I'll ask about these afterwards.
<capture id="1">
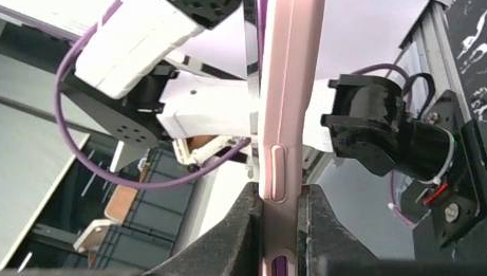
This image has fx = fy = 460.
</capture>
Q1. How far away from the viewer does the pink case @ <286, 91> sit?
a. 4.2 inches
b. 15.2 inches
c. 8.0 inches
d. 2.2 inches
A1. a.

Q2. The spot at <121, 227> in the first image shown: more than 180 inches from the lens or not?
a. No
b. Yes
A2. a.

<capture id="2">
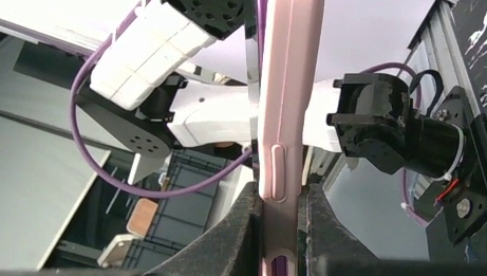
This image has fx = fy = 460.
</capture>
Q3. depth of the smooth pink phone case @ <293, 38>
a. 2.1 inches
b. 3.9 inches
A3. b.

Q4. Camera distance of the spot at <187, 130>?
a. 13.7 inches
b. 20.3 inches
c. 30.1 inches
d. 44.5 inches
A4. b.

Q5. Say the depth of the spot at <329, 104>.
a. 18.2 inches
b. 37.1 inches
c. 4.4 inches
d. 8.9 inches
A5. a.

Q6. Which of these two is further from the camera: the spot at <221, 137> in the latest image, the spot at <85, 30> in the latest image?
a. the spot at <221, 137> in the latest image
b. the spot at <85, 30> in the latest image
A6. b.

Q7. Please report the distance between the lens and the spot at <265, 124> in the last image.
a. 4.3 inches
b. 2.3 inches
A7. a.

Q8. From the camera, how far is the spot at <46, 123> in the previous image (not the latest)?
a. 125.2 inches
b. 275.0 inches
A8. a.

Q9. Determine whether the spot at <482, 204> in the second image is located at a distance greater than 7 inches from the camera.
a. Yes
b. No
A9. a.

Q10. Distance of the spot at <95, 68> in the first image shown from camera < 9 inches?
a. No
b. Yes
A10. a.

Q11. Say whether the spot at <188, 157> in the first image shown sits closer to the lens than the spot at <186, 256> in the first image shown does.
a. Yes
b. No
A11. b.

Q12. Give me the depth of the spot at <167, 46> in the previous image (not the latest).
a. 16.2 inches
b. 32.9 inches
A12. a.

